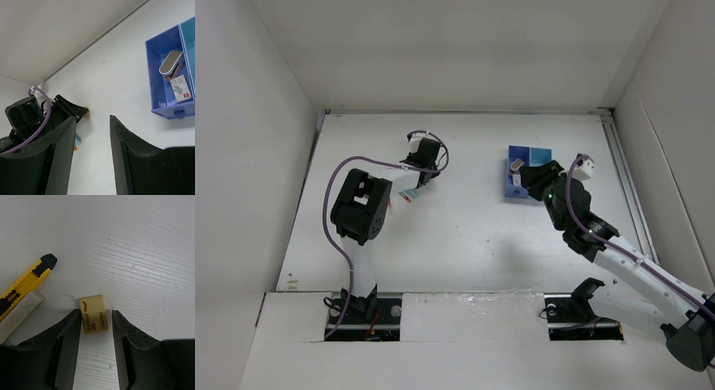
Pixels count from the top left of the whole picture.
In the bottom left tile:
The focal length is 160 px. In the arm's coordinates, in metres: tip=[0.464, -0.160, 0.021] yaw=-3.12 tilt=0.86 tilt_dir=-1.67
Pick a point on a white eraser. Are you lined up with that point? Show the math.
White eraser: at (17, 318)
Spot straight below the gripper: (96, 312)
Error right in the image: about -0.065 m
Error up in the image: about -0.001 m
Image right, in the arm's axes = (cos(yaw), sin(yaw)) = (cos(-3.12), sin(-3.12)) = (-1.000, -0.022)
Image up, in the arm's axes = (-sin(yaw), cos(yaw)) = (0.022, -1.000)
Move = error right * image right + error up * image up = -0.065 * (-1.000, -0.022) + (-0.001) * (0.022, -1.000) = (0.065, 0.002) m
New position = tip + move = (0.464, -0.160) + (0.065, 0.002) = (0.529, -0.158) m
Distance to move = sqrt(0.065^2 + 0.002^2) = 0.065 m
Lined up (within 0.02 m)? 0.065 >= 0.02, so no
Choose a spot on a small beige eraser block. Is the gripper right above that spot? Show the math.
Small beige eraser block: at (93, 314)
Spot straight below the gripper: (96, 312)
Error right in the image: about -0.003 m
Error up in the image: about -0.001 m
Image right, in the arm's axes = (cos(yaw), sin(yaw)) = (cos(-3.12), sin(-3.12)) = (-1.000, -0.022)
Image up, in the arm's axes = (-sin(yaw), cos(yaw)) = (0.022, -1.000)
Move = error right * image right + error up * image up = -0.003 * (-1.000, -0.022) + (-0.001) * (0.022, -1.000) = (0.003, 0.001) m
New position = tip + move = (0.464, -0.160) + (0.003, 0.001) = (0.467, -0.159) m
Distance to move = sqrt(0.003^2 + 0.001^2) = 0.003 m
Lined up (within 0.02 m)? 0.003 < 0.02, so yes
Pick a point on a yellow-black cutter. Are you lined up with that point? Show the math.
Yellow-black cutter: at (15, 295)
Spot straight below the gripper: (96, 312)
Error right in the image: about -0.069 m
Error up in the image: about 0.017 m
Image right, in the arm's axes = (cos(yaw), sin(yaw)) = (cos(-3.12), sin(-3.12)) = (-1.000, -0.022)
Image up, in the arm's axes = (-sin(yaw), cos(yaw)) = (0.022, -1.000)
Move = error right * image right + error up * image up = -0.069 * (-1.000, -0.022) + 0.017 * (0.022, -1.000) = (0.069, -0.015) m
New position = tip + move = (0.464, -0.160) + (0.069, -0.015) = (0.533, -0.175) m
Distance to move = sqrt(0.069^2 + (-0.015)^2) = 0.071 m
Lined up (within 0.02 m)? 0.071 >= 0.02, so no
